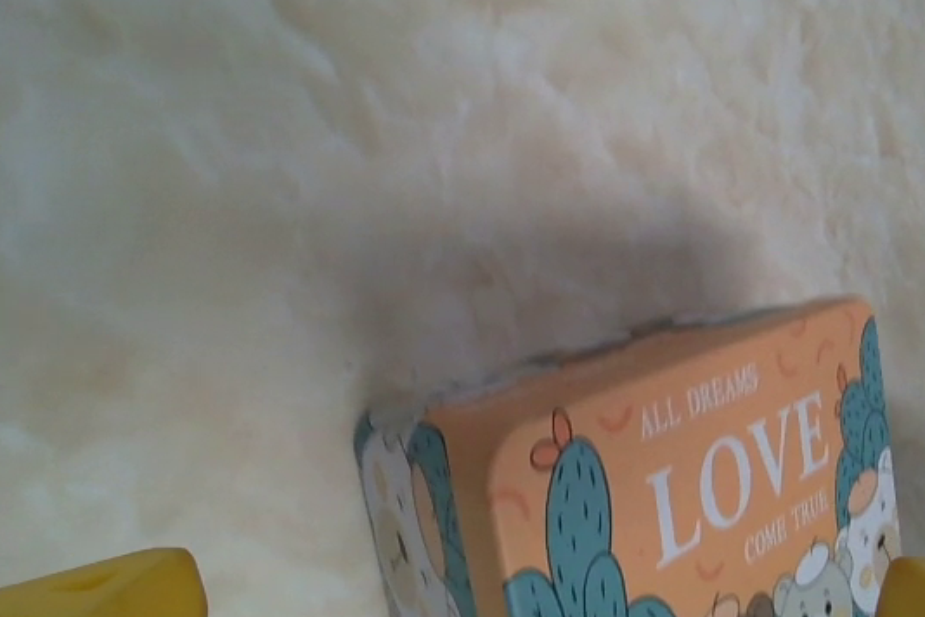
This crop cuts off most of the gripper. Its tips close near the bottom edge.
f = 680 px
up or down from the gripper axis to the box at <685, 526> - down
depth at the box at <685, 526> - 18 centimeters
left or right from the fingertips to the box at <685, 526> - right
